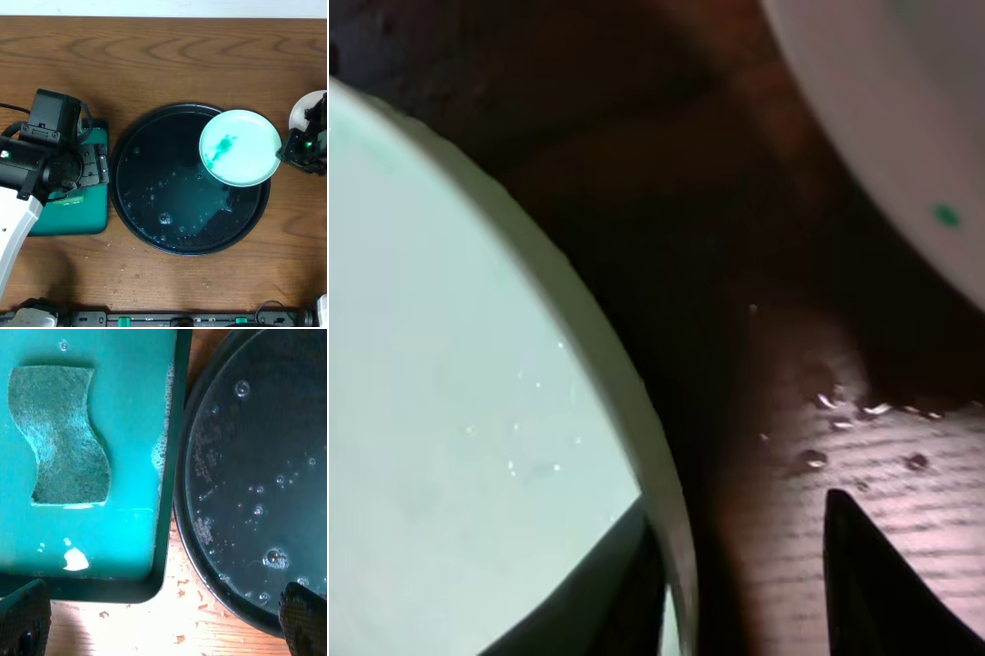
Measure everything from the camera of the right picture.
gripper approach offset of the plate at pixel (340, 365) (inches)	1.7
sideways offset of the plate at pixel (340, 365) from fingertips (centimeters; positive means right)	-8.8
